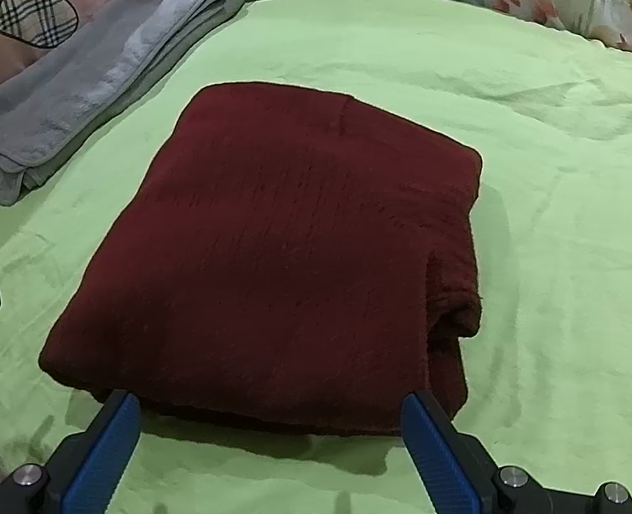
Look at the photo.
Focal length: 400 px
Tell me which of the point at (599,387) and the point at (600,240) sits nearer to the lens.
point at (599,387)
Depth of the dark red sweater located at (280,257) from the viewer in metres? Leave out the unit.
0.194
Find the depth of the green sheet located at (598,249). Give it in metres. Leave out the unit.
0.245
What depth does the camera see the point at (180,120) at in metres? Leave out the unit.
0.299
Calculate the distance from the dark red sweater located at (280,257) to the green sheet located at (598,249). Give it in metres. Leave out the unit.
0.236
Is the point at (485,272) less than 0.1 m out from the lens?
No
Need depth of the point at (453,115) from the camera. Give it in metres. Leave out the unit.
0.352
